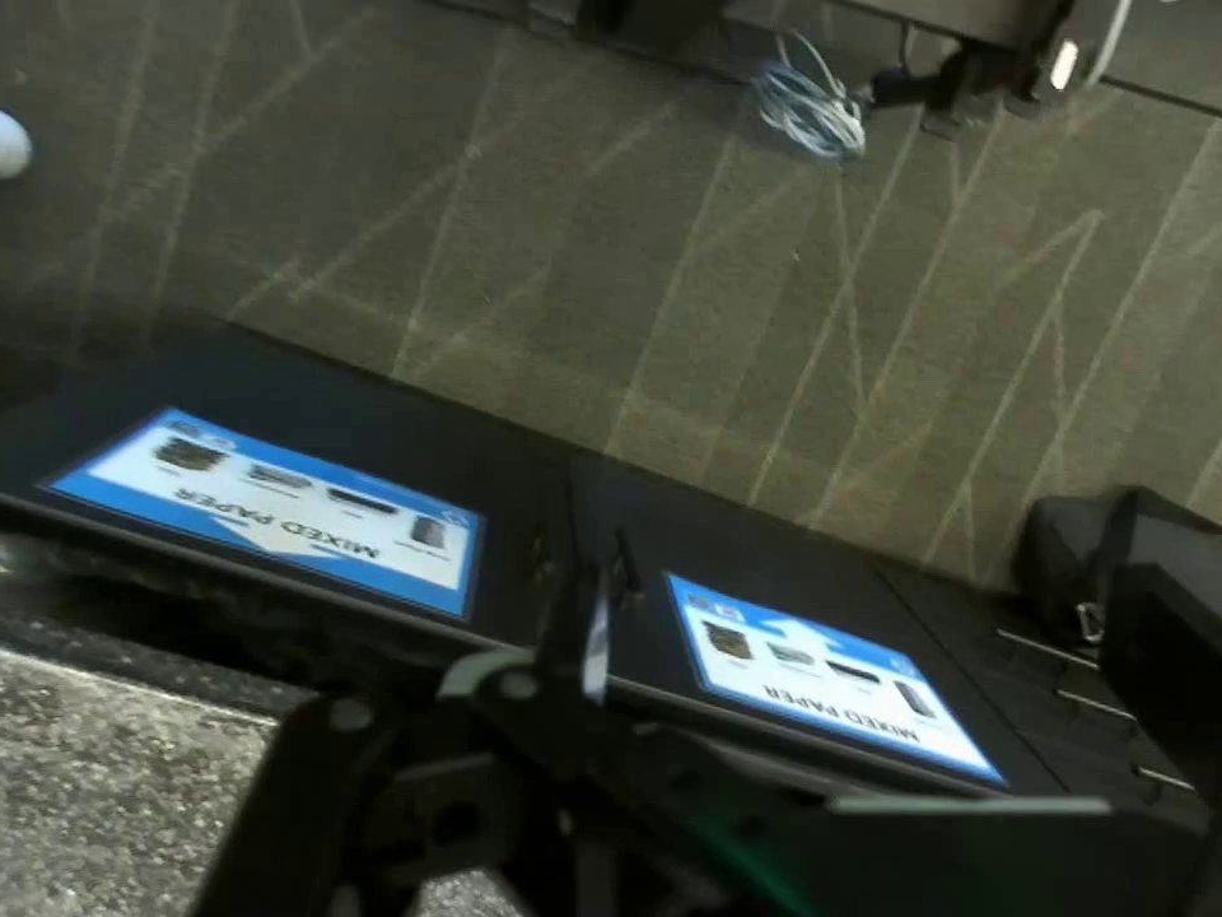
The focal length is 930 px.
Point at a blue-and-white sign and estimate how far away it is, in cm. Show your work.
Position in the image: (187, 475)
Edge pixels: (110, 449), (472, 562)
Apparent span = √((472 - 110)² + (562 - 449)²) = 379 px
Actual span ≈ 28.2 cm
Distance = focal length · actual span / apparent span = 930 · 28.2 / 379 = 69.2 cm
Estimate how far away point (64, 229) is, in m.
1.167
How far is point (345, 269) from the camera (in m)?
1.220
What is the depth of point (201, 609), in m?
0.675
